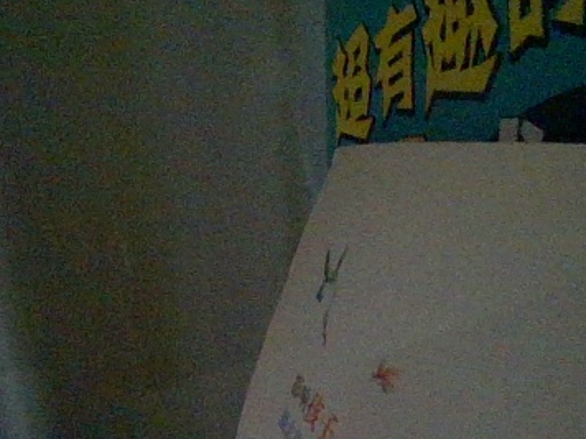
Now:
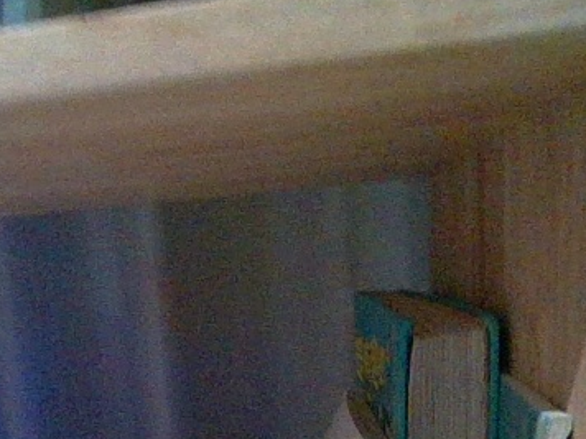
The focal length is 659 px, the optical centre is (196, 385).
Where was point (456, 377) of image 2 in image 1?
out of view
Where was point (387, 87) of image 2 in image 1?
out of view
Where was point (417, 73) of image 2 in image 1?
out of view
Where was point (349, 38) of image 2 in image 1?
out of view
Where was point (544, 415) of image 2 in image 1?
out of view
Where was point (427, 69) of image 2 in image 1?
out of view
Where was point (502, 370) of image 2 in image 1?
out of view
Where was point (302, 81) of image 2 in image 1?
out of view
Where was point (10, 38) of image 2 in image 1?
out of view
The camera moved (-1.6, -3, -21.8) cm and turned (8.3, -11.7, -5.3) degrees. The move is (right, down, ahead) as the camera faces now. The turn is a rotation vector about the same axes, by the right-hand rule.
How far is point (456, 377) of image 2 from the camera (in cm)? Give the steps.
In image 1: out of view, so can't triangulate
Depth ≈ 25.4 cm
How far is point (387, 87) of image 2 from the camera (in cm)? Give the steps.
In image 1: out of view, so can't triangulate
Depth ≈ 16.7 cm
